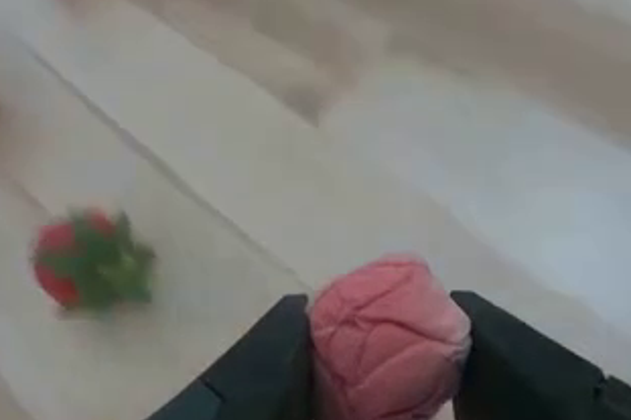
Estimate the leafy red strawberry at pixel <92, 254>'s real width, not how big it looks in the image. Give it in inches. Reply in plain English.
The leafy red strawberry at pixel <92, 254> has a width of 1.5 inches.
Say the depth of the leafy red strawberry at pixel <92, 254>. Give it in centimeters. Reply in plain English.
The range from the camera to the leafy red strawberry at pixel <92, 254> is 20.8 centimeters.
